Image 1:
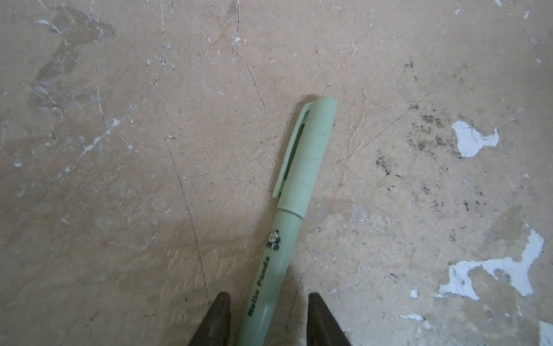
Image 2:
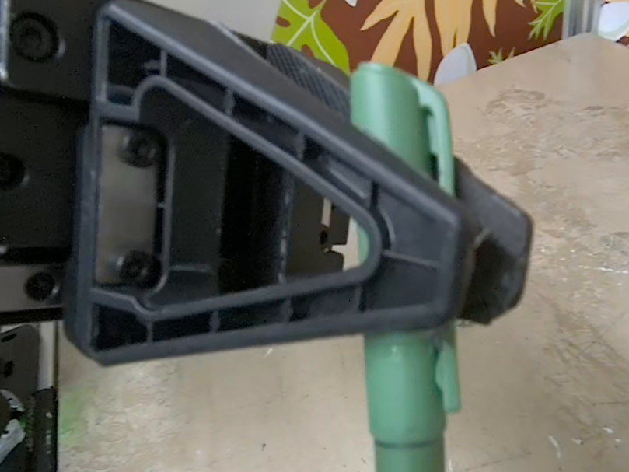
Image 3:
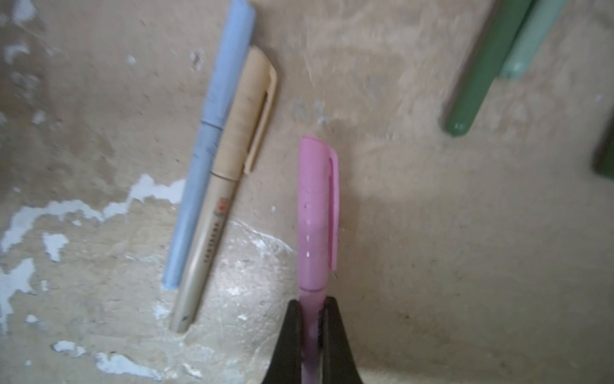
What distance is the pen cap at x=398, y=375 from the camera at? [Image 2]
8.0 cm
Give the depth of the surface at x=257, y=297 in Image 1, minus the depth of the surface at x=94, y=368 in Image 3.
-3.2 cm
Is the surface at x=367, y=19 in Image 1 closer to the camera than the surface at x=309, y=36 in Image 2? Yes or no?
yes
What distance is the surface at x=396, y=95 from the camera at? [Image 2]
8.4 cm
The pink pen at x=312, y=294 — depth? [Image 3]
9.0 cm
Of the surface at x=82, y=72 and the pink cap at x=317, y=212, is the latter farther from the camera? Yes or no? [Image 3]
no
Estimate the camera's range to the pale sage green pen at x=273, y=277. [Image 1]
9.4 cm
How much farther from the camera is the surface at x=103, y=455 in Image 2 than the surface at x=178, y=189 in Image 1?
25.3 cm
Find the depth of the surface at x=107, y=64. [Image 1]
11.7 cm
